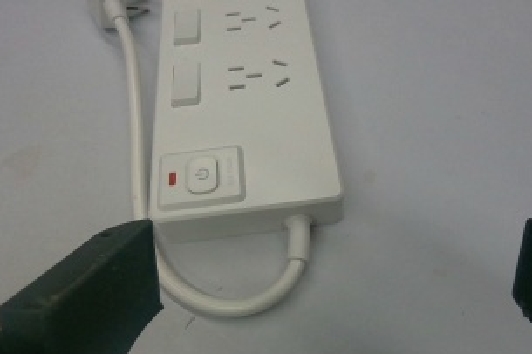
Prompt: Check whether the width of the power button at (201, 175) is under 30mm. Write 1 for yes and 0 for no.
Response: 1

